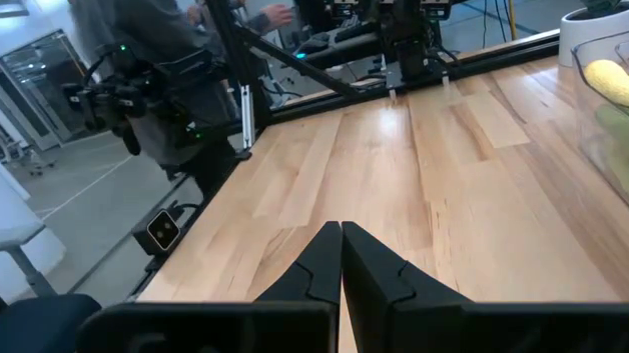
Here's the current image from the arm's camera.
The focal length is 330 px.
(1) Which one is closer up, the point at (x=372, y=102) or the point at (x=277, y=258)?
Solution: The point at (x=277, y=258) is the nearer one.
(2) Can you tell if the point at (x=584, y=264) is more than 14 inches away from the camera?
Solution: Nope
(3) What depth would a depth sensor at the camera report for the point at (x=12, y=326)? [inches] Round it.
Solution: Roughly 39 inches.
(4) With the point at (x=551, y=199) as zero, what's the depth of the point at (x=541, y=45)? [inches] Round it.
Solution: By about 13 inches.
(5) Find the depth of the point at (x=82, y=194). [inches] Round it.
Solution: About 137 inches.
